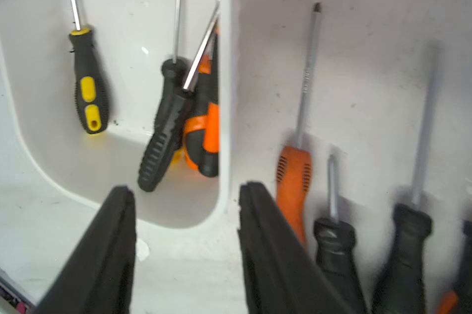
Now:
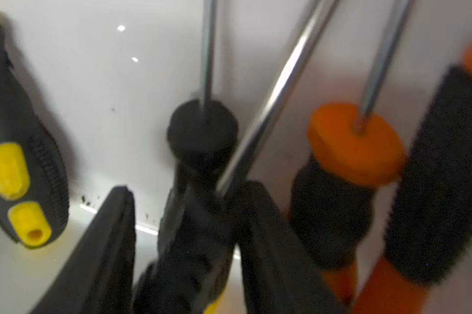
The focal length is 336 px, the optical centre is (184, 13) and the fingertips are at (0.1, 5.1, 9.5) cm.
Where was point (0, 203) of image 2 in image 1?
[82, 104]
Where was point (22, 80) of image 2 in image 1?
[95, 54]
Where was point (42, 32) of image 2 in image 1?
[106, 32]
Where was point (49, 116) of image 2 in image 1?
[104, 73]
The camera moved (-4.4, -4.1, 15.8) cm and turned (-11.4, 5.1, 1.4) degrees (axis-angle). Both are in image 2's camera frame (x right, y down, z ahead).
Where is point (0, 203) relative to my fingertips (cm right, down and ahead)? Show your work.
Match in image 1: (82, 104)
Lens distortion: small
With the camera's turn undone = (82, 104) rotated by (11.4, -5.1, -1.4) degrees = (54, 39)
Disparity in y = 39 - 203 = -164 px
Pixels from centre = 39 - 13 = 26 px
Depth = (focal length · move down - pixels from centre · move ahead) / disparity = (336 · (-4.1) - 26 · 15.8) / (-164) = (-1377.6 - 410.8) / (-164) = -1788.4 / (-164) = 10.9 cm
Right of the camera ≈ -6.0 cm
Down from the camera ≈ 5.8 cm
From the fingertips = (right, down, depth) - fingertips = (-6.0, 5.8, 10.9) - (0.1, 5.1, 9.5) = (-6.1, 0.7, 1.4) cm
Would closing now pinch that exact spot? no
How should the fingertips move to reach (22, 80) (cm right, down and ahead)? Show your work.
Match in image 1: (95, 54)
Lens distortion: small
With the camera's turn undone = (95, 54) rotated by (11.4, -5.1, -1.4) degrees = (63, -10)
Disparity in y = -10 - 80 = -90 px
Pixels from centre = -10 - 13 = -23 px
Depth = (focal length · move down - pixels from centre · move ahead) / disparity = (336 · (-4.1) - (-23) · 15.8) / (-90) = (-1377.6 - (-363.4)) / (-90) = -1014.2 / (-90) = 11.3 cm
Right of the camera ≈ -5.5 cm
Down from the camera ≈ 2.1 cm
From the fingertips = (right, down, depth) - fingertips = (-5.5, 2.1, 11.3) - (0.1, 5.1, 9.5) = (-5.6, -3.0, 1.8) cm
Would closing now pinch that exact spot? no
